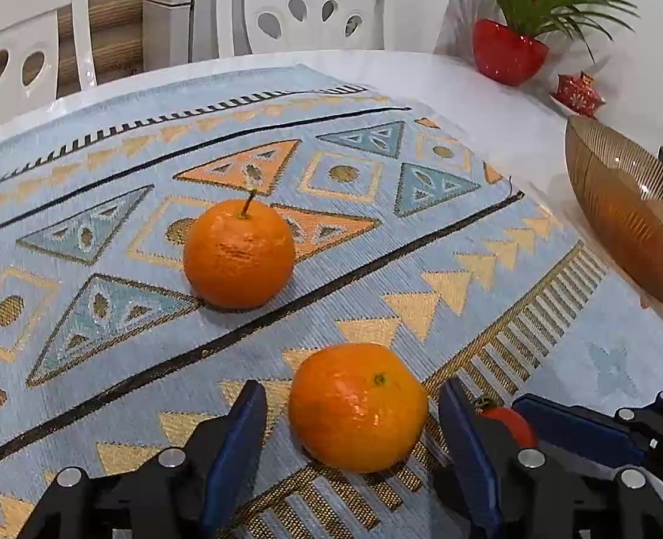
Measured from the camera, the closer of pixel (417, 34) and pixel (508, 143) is pixel (508, 143).
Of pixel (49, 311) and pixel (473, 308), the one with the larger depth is pixel (473, 308).
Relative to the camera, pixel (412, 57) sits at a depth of 583 mm.
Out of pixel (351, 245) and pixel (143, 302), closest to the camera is pixel (143, 302).
